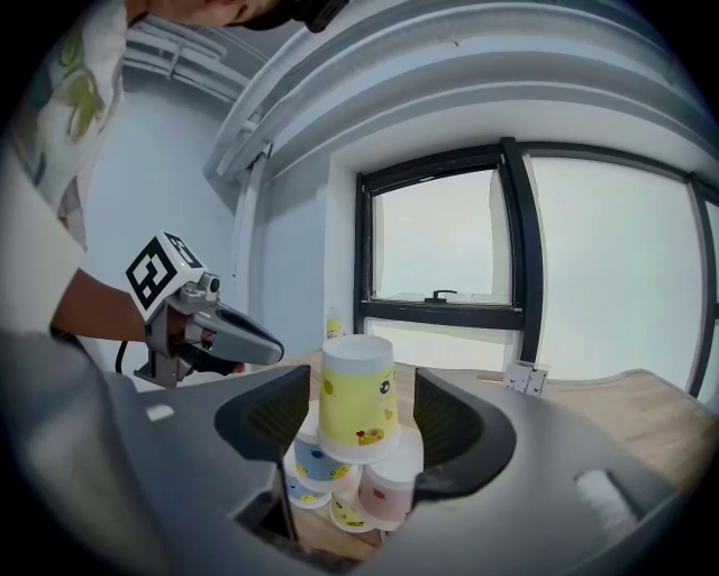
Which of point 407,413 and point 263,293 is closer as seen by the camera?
point 407,413

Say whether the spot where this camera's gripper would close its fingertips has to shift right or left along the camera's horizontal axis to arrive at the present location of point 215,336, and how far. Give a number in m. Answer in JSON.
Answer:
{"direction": "left", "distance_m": 0.137}

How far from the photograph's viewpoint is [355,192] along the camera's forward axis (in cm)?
103.7

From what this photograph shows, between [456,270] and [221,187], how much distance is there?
196.9cm

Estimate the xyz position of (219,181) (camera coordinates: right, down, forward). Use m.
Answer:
(-1.299, -0.927, 1.111)

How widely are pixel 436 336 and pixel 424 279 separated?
322mm

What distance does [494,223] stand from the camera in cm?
70.3

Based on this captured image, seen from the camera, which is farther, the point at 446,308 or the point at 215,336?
the point at 446,308

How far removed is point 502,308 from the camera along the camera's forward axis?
64.1cm

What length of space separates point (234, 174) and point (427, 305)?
1799 mm

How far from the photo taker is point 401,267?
1.00 metres

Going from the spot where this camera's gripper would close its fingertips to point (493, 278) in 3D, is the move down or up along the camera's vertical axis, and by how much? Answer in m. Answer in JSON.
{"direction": "up", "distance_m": 0.082}

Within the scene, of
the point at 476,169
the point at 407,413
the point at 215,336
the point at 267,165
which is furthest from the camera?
the point at 267,165

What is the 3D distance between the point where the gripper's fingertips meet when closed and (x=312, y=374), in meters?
0.50

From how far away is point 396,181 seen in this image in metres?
0.92

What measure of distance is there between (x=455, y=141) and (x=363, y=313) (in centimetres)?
111.8

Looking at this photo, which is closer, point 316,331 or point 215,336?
point 215,336

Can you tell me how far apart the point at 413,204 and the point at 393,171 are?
0.25 m

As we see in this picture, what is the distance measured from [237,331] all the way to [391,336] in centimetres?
93.1

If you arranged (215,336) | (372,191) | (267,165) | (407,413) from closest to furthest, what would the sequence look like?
(215,336) < (407,413) < (372,191) < (267,165)

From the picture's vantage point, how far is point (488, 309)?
0.68 metres

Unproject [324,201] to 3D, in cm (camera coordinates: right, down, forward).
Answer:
(-21.4, -44.7, 85.4)

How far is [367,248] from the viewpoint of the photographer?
1.04m

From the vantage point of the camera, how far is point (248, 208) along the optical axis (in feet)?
3.29

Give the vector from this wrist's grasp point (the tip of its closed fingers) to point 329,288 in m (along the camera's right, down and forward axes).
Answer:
(-0.168, -0.031, 0.758)

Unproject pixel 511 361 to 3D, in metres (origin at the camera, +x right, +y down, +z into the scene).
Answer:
(0.715, 0.374, 0.621)

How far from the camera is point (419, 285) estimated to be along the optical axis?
0.94 metres
